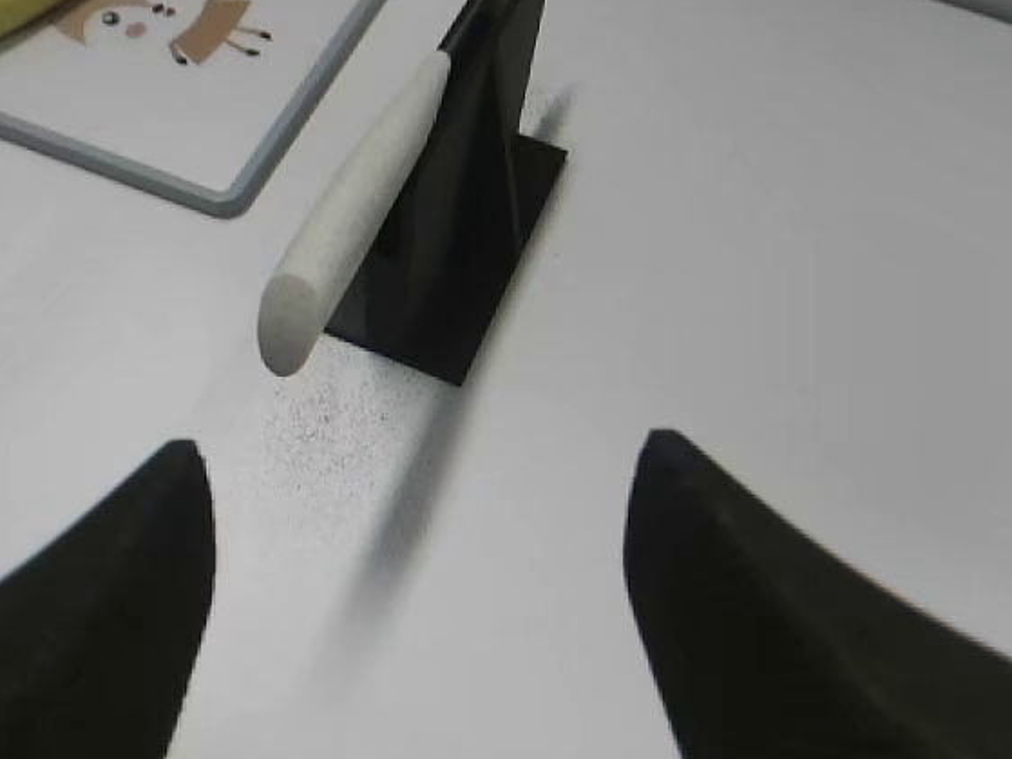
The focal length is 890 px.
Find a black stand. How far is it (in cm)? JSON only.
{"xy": [422, 299], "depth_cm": 39.8}
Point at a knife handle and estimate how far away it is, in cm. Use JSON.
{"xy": [321, 259], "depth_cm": 25.0}
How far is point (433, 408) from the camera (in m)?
0.395
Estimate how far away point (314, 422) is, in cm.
38.7
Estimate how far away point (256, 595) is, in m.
0.347
